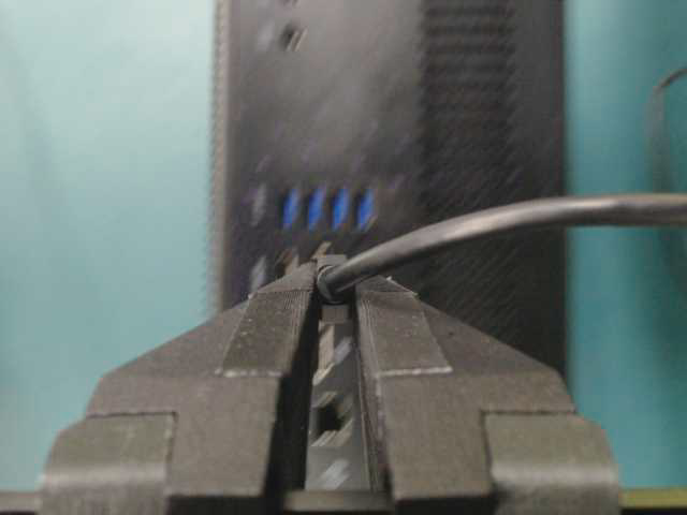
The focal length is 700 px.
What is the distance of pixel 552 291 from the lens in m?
0.228

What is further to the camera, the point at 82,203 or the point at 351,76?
the point at 82,203

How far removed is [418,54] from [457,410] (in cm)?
17.6

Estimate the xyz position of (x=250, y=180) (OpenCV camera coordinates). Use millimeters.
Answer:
(-30, -29, 232)

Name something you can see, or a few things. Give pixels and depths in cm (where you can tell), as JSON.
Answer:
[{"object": "blue ports", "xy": [317, 208], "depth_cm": 23.1}, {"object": "cable", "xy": [483, 225]}]

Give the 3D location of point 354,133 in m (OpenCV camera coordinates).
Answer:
(0.005, -0.045, 0.233)

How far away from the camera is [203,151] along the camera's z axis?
0.419 m

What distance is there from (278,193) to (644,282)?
27.5cm

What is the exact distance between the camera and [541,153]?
23.2cm

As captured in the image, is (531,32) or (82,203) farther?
(82,203)

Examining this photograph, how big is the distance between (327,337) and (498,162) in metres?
0.081

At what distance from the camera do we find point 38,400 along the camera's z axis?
404 mm

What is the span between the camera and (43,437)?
1.320 feet

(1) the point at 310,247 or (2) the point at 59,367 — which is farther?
(2) the point at 59,367

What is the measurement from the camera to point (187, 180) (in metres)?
0.417

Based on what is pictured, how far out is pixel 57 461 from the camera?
7.6cm

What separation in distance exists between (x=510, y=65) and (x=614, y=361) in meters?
0.241

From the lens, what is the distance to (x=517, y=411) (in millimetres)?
83
